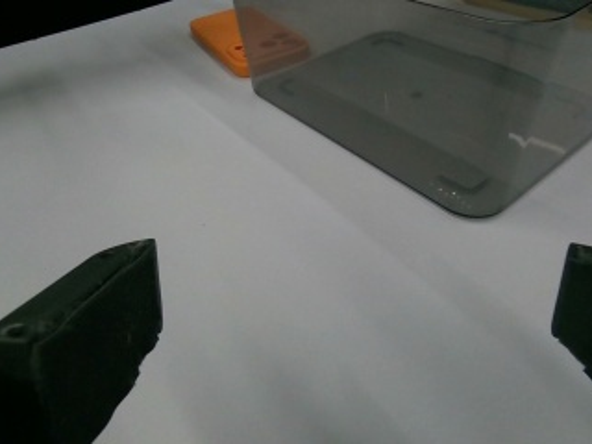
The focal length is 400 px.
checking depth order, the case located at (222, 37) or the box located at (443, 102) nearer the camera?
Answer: the box
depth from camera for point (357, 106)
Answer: 0.226 metres
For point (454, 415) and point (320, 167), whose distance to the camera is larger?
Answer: point (320, 167)
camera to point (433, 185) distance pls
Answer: 0.209 metres
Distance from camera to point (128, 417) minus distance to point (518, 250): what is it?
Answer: -0.028 metres
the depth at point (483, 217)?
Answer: 0.204 metres
